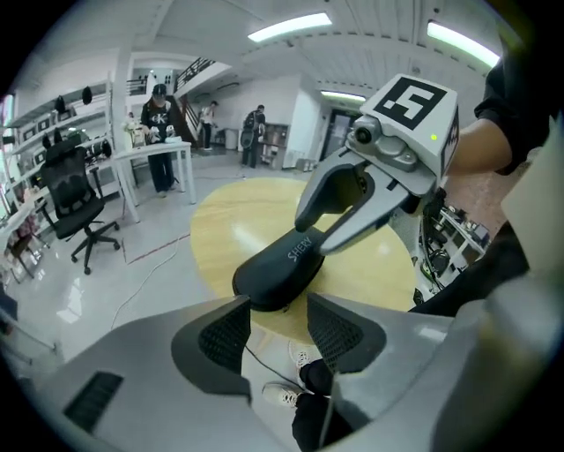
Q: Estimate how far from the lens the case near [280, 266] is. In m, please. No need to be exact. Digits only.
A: 0.13
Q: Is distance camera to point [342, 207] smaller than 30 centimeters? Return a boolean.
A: True
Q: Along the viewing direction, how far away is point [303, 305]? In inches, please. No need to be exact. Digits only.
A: 6
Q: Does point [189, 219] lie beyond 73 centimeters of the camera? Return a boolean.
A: True
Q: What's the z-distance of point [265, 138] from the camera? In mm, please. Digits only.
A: 3792
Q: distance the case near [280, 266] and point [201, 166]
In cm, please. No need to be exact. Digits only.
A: 379
